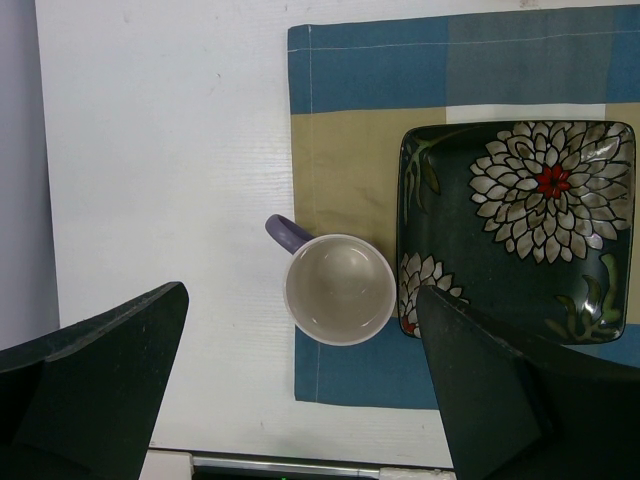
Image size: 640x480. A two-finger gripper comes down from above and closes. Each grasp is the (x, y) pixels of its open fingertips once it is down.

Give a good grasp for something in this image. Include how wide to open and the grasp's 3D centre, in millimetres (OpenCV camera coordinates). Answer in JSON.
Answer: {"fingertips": [[292, 248], [400, 288]], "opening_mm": 90, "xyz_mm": [24, 17, 310]}

